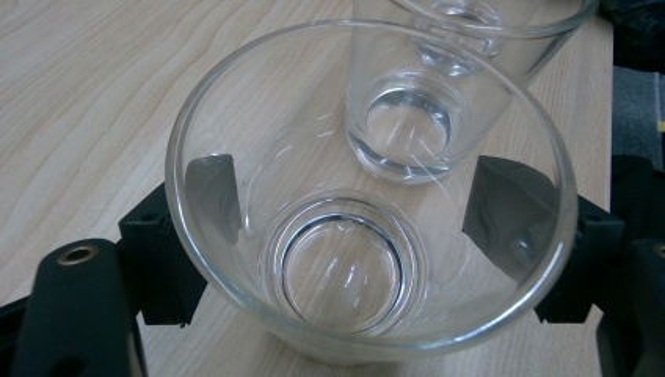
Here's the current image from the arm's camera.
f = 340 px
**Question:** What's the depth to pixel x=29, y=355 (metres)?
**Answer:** 0.049 metres.

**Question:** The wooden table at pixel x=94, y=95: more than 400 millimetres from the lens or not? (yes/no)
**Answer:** No.

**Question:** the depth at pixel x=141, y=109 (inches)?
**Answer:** 6.9 inches.

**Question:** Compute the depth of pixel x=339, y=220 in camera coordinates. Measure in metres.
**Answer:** 0.147 metres.

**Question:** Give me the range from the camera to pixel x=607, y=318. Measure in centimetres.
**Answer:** 7.4 centimetres.

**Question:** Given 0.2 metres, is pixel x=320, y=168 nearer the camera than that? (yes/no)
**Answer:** Yes.

